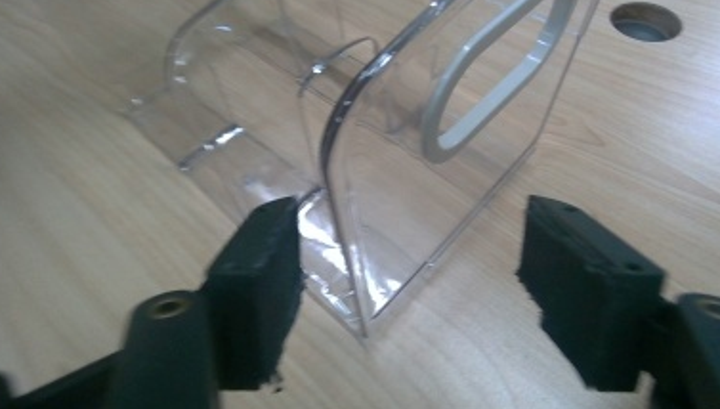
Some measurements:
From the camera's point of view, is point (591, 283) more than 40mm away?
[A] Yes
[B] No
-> [A] Yes
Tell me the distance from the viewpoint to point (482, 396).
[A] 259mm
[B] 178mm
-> [B] 178mm
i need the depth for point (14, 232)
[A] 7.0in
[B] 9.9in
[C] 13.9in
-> [B] 9.9in
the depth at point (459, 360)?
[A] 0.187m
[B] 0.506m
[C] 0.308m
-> [A] 0.187m
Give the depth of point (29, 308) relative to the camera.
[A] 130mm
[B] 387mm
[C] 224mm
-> [C] 224mm
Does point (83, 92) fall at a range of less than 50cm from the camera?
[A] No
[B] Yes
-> [B] Yes
